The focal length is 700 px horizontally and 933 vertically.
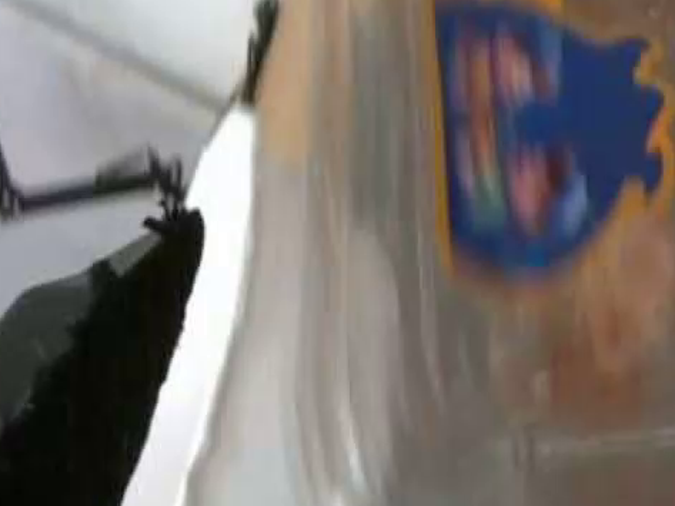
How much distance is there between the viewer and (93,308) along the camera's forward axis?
98mm

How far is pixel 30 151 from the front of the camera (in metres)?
1.106

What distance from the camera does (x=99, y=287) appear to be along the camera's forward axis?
0.101 meters

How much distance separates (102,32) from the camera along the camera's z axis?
995mm

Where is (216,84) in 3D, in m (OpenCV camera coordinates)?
(-0.171, -0.185, 1.038)

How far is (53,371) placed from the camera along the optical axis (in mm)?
88

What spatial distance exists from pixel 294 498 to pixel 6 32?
2.721ft

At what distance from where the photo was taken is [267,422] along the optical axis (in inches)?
11.53

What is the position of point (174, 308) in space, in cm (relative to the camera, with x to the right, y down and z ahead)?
(-2.6, 0.7, 12.1)

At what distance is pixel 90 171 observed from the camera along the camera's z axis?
1.118 m

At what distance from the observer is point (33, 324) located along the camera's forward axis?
0.096 meters

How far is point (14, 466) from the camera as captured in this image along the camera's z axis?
81 mm

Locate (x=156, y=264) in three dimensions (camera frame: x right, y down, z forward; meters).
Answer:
(-0.028, 0.001, 0.115)

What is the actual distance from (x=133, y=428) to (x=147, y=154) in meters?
0.831
